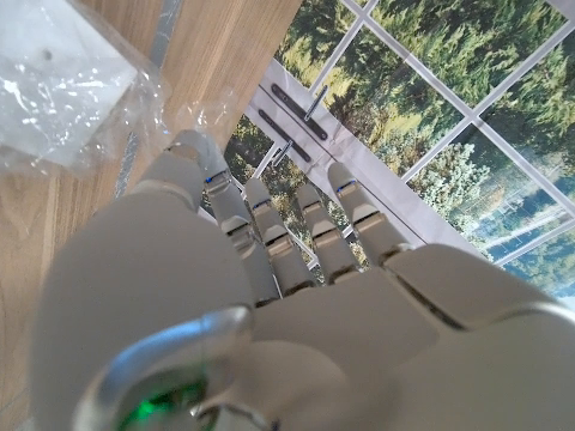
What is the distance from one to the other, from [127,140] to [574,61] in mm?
507

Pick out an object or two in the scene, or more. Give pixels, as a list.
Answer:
- small box [4, 84]

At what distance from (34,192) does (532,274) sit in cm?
63.8

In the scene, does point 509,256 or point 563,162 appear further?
point 509,256

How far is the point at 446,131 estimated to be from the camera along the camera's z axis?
1.335 feet

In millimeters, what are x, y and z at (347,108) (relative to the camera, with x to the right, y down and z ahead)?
(93, -155, 434)

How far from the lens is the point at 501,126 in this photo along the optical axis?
1.266 feet

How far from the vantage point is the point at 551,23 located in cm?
33.7

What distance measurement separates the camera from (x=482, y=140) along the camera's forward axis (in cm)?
39.8

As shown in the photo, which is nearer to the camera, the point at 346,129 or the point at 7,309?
the point at 7,309

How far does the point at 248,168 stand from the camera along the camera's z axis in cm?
53.3

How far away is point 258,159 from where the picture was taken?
0.518m

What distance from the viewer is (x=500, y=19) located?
349 mm

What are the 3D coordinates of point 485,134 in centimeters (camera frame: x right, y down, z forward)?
(27.2, -10.2, 39.5)

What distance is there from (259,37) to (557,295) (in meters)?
0.569

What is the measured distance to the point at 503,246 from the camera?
444mm

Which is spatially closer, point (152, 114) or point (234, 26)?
point (152, 114)

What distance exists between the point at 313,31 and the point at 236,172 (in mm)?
262
